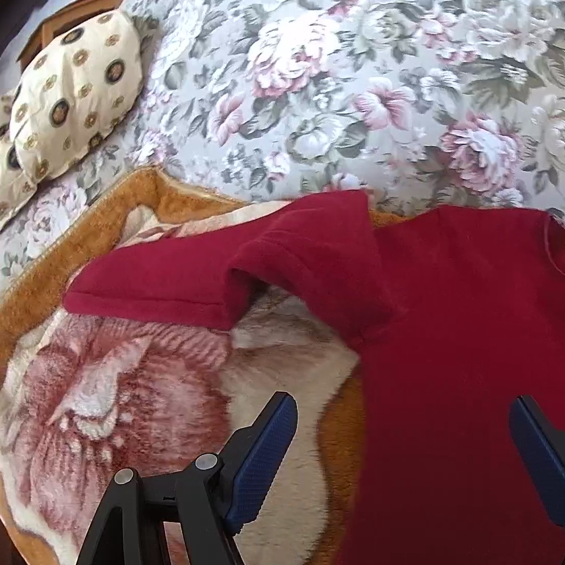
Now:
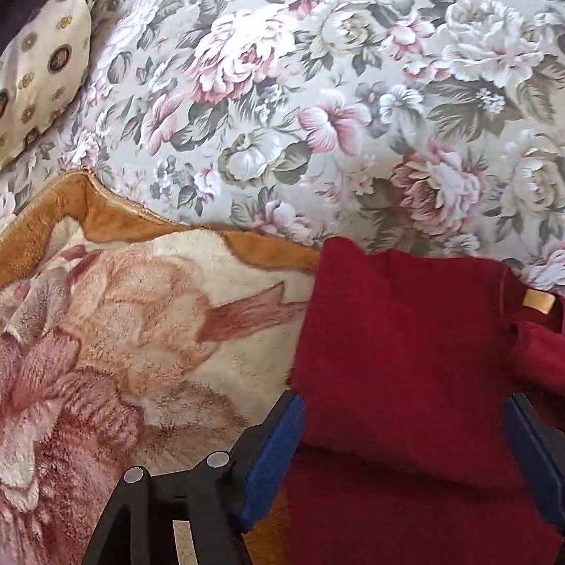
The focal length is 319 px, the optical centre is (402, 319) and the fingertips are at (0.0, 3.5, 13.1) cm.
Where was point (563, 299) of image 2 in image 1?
out of view
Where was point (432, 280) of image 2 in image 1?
[483, 226]
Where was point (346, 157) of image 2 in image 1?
[399, 131]
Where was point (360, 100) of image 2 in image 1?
[405, 83]
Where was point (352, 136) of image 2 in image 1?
[402, 113]
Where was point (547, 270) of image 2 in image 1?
out of view
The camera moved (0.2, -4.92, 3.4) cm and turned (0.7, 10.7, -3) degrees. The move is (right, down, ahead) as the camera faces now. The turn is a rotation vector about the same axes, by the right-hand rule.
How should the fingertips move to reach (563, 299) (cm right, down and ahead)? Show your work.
Match in image 1: out of view, so can't triangulate
Depth ≈ 30.4 cm
Right of the camera ≈ 16.8 cm
Down from the camera ≈ -2.2 cm
From the fingertips = (right, down, depth) - fingertips = (16.8, -2.2, 30.4) - (0.0, 3.5, 13.1) = (16.8, -5.7, 17.3) cm
Between the fingers? no
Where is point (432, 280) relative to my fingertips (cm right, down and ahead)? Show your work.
Match in image 1: (483, 226)
Lens distortion: too large to triangulate
Depth ≈ 26.9 cm
Right of the camera = (x - centre x) * depth / focal length = (432 - 402) * 26.9 / 319 = 2.5 cm
Down from the camera = (y - centre y) * depth / focal length = (280 - 319) * 26.9 / 319 = -3.3 cm
From the fingertips = (right, down, depth) - fingertips = (2.5, -3.3, 26.9) - (0.0, 3.5, 13.1) = (2.5, -6.8, 13.8) cm
Between the fingers? no
